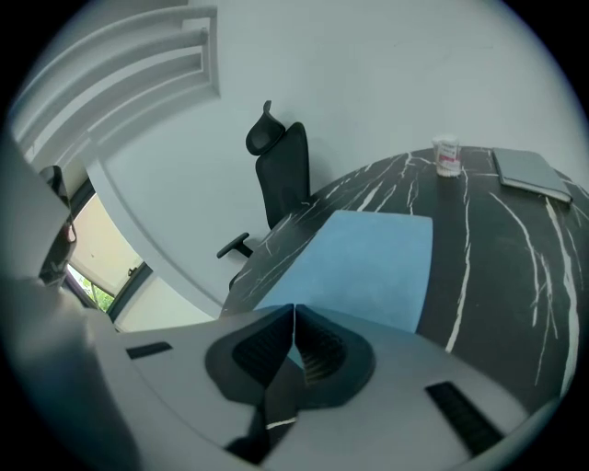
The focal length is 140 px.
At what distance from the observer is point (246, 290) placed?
0.788ft

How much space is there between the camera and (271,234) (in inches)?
15.53

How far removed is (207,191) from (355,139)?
895mm

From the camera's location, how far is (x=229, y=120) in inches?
30.60

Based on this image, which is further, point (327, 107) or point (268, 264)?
point (327, 107)

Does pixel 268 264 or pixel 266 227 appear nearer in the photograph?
pixel 268 264

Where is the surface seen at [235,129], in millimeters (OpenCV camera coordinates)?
(-440, -755, 800)

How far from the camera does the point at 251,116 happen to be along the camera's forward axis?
0.667 m

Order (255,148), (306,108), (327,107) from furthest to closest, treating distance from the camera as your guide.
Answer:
(255,148)
(306,108)
(327,107)

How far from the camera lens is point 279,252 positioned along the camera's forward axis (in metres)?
0.287

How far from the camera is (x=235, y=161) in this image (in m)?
0.855

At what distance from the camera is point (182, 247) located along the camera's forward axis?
743 millimetres

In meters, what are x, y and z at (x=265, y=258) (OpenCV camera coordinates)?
(-0.069, 0.052, 0.300)

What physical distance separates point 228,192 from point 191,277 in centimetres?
63.5

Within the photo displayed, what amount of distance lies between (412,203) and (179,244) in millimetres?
1095

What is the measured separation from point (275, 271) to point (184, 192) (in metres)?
0.886

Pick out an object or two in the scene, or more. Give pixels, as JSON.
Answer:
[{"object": "black white-veined table", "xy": [516, 276]}]

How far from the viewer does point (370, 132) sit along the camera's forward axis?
42.1 centimetres
